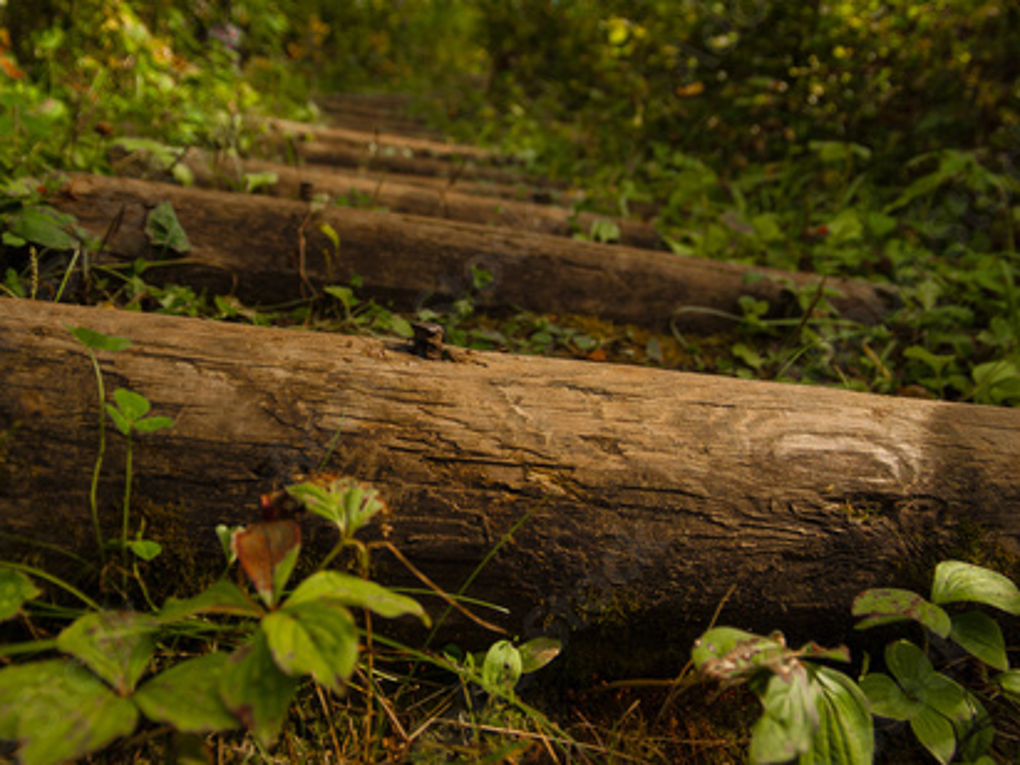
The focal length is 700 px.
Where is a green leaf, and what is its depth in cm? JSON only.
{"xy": [356, 594], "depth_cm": 35.6}
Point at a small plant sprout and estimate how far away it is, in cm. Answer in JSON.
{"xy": [93, 348], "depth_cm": 45.2}
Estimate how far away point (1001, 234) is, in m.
1.033
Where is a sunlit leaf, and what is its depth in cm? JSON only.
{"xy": [189, 696], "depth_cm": 34.6}
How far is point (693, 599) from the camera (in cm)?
45.3
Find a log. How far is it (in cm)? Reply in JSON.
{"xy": [435, 259], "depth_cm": 78.4}
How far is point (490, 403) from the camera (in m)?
0.491
